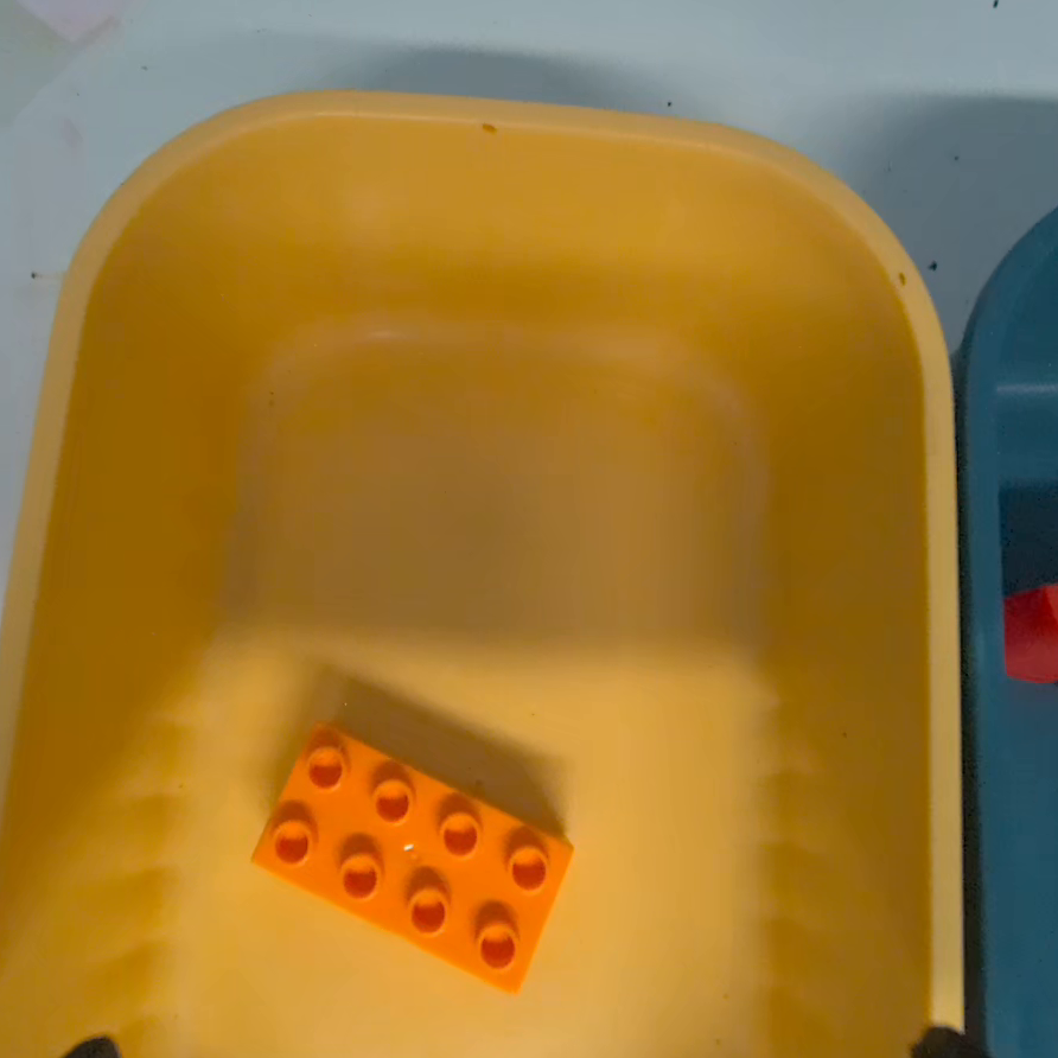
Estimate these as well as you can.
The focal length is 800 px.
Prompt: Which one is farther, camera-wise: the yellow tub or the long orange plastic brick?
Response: yellow tub

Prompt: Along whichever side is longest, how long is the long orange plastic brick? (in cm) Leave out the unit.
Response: 6.3

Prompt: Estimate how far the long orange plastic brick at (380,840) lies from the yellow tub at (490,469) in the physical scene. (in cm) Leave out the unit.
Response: 9.0

